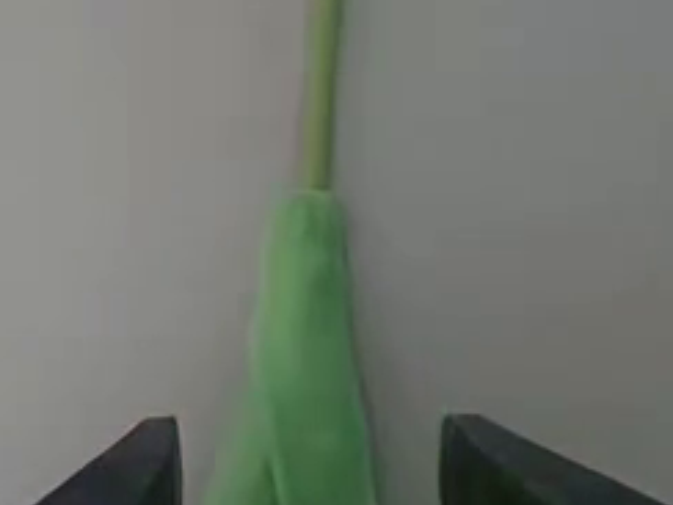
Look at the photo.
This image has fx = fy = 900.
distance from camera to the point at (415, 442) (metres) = 0.136
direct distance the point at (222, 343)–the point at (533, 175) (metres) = 0.056
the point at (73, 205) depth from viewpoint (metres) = 0.139
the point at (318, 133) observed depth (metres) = 0.144
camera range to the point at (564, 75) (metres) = 0.151
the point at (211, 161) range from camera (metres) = 0.142
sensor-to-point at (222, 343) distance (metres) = 0.136
